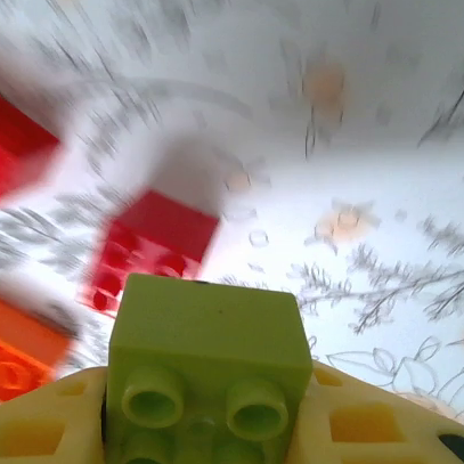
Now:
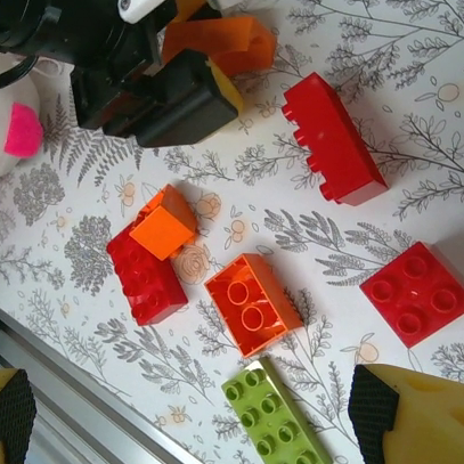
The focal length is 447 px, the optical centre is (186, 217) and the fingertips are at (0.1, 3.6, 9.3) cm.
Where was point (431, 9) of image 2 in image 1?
out of view
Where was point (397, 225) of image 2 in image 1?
[97, 181]
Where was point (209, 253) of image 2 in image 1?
out of view
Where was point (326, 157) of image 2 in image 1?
out of view
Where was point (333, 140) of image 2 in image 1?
out of view
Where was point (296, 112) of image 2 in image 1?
out of view
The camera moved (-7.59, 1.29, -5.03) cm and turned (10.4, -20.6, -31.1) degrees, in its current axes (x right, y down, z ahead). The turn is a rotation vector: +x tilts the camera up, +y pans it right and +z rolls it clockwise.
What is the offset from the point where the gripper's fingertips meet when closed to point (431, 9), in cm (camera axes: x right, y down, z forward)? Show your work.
In image 1: out of view, so can't triangulate
Depth: about 21.9 cm
Right of the camera: about 12.2 cm
Down from the camera: about -10.3 cm
Offset = (right, down, depth) - fingertips = (12.2, -10.3, 21.9) - (0.1, 3.6, 9.3) = (12.1, -13.9, 12.6) cm
If I closed now, would that point be between the fingertips? no
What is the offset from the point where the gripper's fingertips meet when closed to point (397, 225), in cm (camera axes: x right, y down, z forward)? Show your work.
In image 1: (97, 181)
Lens distortion: small
Corrected for the turn = (97, 181) rotated by (-10.4, 20.6, 31.1) degrees = (262, 262)
Disparity in x = 262 - 397 = -135 px
Pixels from centre = 262 - 186 = 76 px
Depth = (focal length * move right - pixels from centre * move ahead) / disparity = (447 * (-7.59) - 76 * (-5.03)) / (-135) = (-3392.73 - (-382.28)) / (-135) = -3010.45 / (-135) = 22.3 cm
Right of the camera = (x - centre x) * depth / focal length = (397 - 186) * 22.3 / 447 = 10.5 cm
Down from the camera = (y - centre y) * depth / focal length = (225 - 217) * 22.3 / 447 = 0.4 cm
Offset = (right, down, depth) - fingertips = (10.5, 0.4, 22.3) - (0.1, 3.6, 9.3) = (10.4, -3.2, 13.0) cm
If I closed now, would that point be between the fingertips? no
